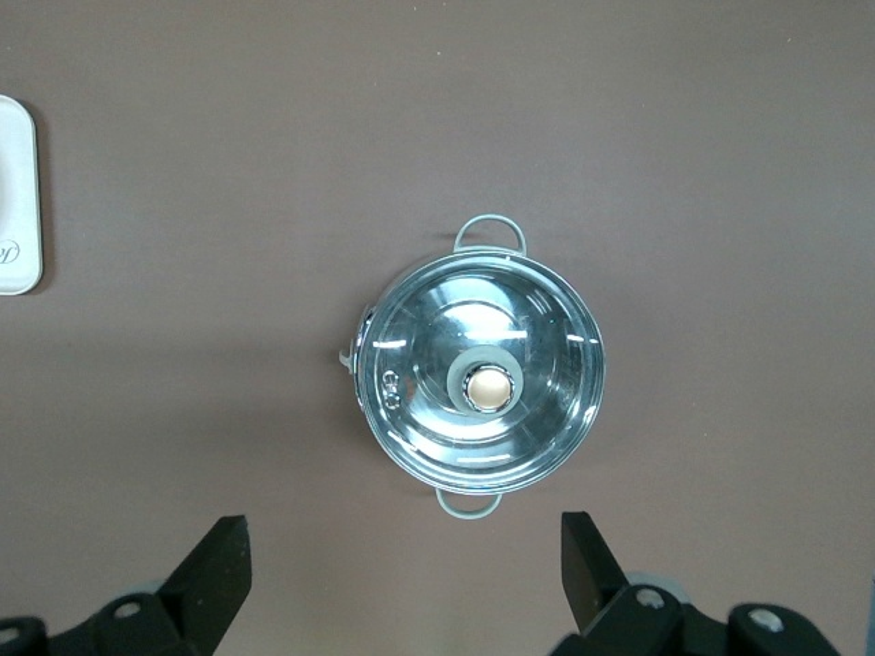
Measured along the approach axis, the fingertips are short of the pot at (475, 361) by 32 cm.
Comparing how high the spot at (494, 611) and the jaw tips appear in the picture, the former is lower.
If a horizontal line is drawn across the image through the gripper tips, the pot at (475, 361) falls above it.
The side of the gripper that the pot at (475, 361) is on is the right.
